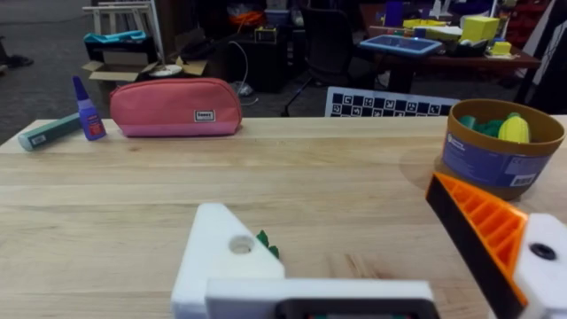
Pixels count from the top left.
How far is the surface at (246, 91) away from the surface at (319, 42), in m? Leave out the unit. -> 1.159
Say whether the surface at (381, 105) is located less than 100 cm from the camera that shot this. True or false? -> false
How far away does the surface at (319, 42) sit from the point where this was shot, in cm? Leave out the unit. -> 219.0
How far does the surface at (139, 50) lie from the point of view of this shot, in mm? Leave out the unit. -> 3030
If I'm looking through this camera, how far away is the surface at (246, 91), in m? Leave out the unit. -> 3.176
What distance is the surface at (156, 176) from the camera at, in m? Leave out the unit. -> 0.513
